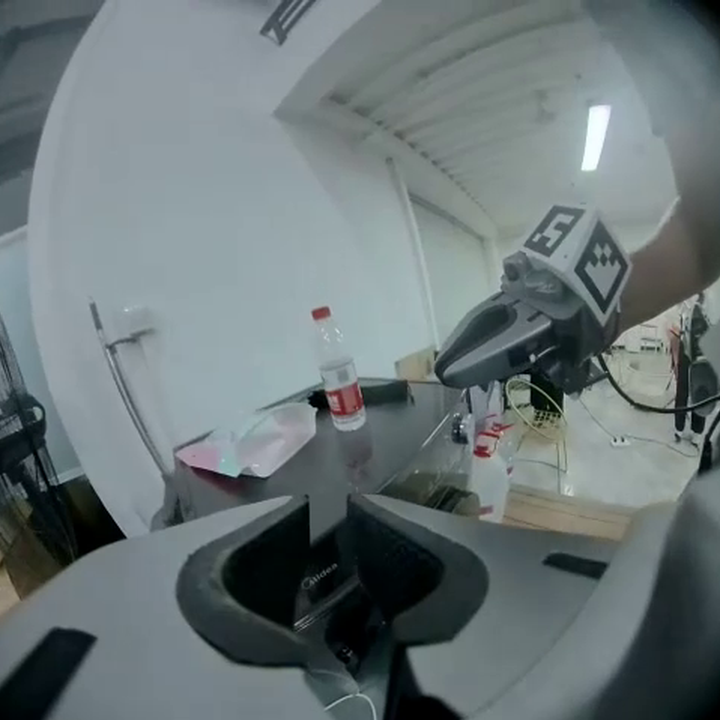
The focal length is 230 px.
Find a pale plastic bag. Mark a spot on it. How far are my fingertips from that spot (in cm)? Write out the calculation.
Where the fingertips would meet: at (347, 489), depth ≈ 11.0 cm
Pale plastic bag: at (248, 441), depth ≈ 32.7 cm
Ahead = object depth - fingertip depth = 32.7 - 11.0 = 21.7 cm
Right of the fingertips ≈ -13.4 cm
Down from the fingertips ≈ 3.1 cm
Total distance = √(ahead² + right² + down²) = √(21.7² + (-13.4)² + 3.1²) = 25.7 cm
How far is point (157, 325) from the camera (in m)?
0.67
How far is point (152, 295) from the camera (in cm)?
64.4
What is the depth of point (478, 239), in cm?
338.3
